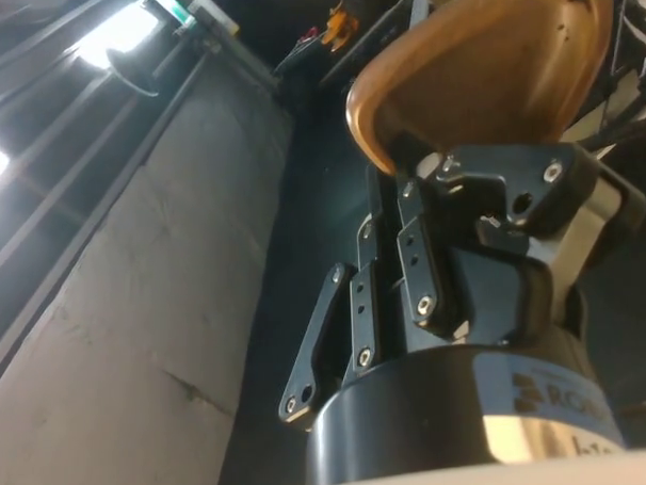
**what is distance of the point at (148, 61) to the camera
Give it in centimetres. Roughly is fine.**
330 centimetres or so.

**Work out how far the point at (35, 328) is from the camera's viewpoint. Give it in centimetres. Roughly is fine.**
The point at (35, 328) sits about 189 centimetres away.

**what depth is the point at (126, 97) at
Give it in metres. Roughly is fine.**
About 2.98 metres.

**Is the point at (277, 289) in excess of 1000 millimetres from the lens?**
Yes.

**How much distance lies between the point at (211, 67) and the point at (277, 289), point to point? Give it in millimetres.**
I get 1629 millimetres.

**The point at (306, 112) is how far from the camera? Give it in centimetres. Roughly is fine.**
I'd say 421 centimetres.

